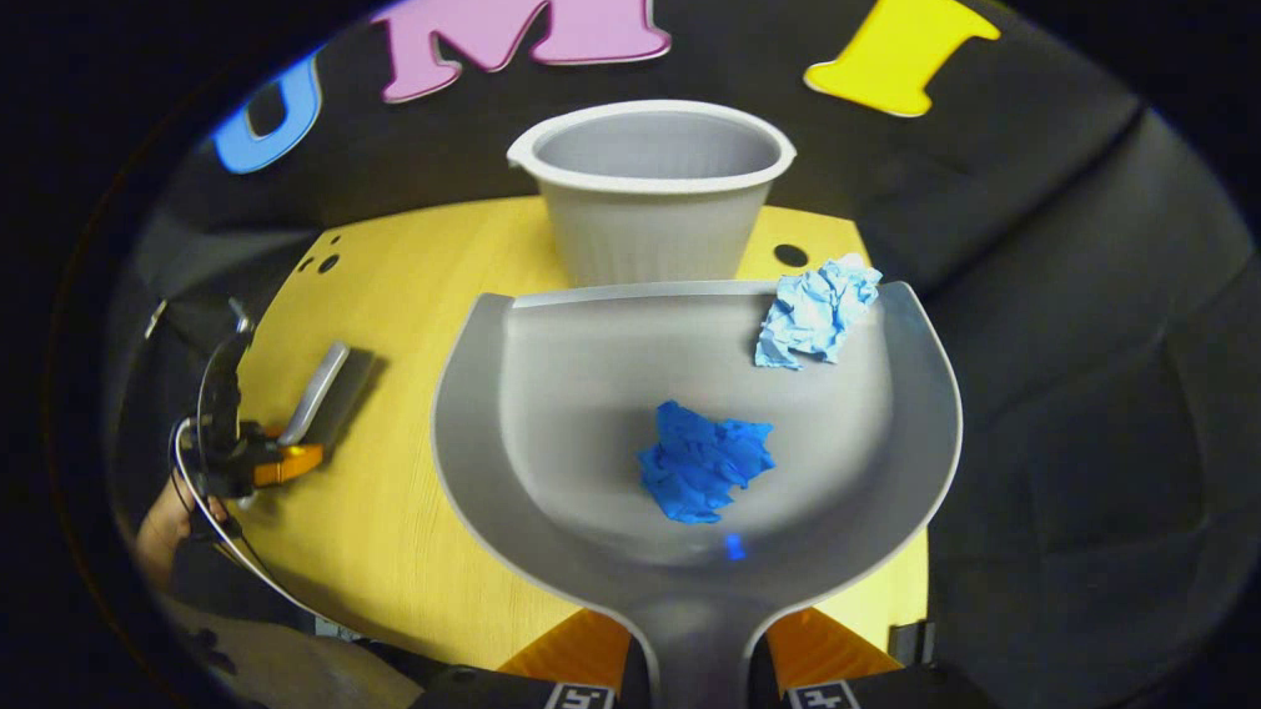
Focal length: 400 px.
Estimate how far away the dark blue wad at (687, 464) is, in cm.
16.3
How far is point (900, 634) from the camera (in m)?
0.296
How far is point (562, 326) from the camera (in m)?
0.179
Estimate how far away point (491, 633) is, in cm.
26.9
